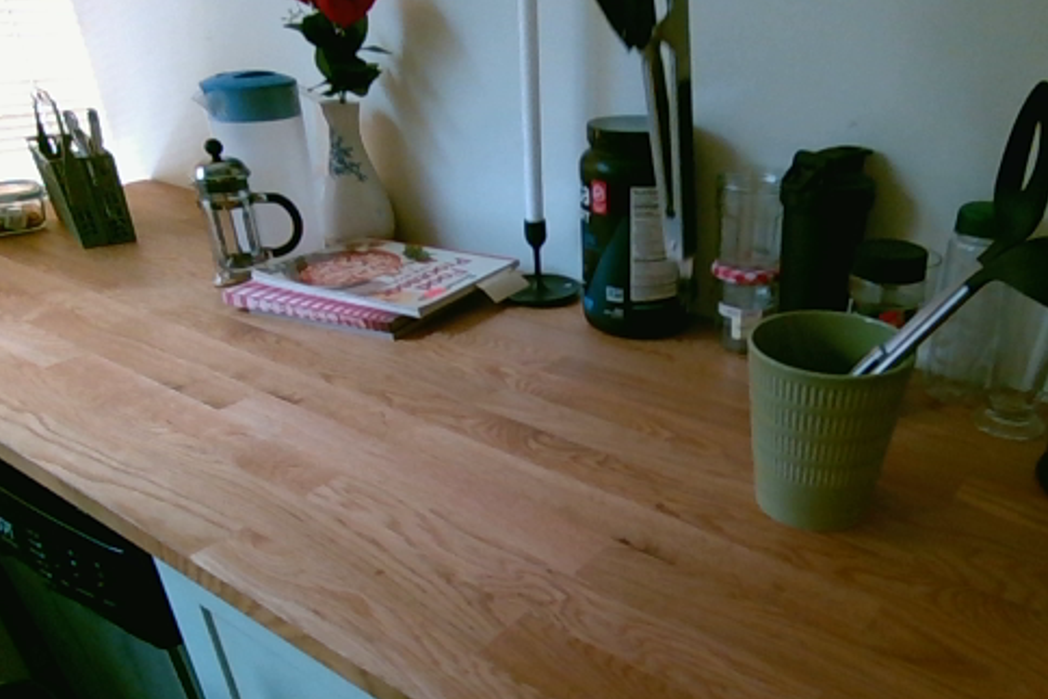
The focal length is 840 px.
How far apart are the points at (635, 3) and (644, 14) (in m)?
0.014
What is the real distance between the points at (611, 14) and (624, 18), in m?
0.009
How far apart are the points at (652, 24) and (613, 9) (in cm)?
3.1
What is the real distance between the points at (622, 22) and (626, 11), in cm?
0.9
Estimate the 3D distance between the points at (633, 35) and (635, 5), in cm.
2.2
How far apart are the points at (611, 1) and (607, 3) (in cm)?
0.4
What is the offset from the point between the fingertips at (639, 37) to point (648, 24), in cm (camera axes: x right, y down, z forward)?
0.6, -0.4, -1.0
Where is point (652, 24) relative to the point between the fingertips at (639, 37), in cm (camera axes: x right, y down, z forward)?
0.9, -0.7, -0.5
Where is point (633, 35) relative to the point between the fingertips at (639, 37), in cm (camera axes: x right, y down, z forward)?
-0.5, 0.4, -1.2
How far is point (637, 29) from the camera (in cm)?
58.9
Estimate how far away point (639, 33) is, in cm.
59.1
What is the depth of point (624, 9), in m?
0.583
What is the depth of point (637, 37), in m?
0.594
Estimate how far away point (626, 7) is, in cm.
58.1
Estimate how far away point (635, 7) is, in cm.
57.7
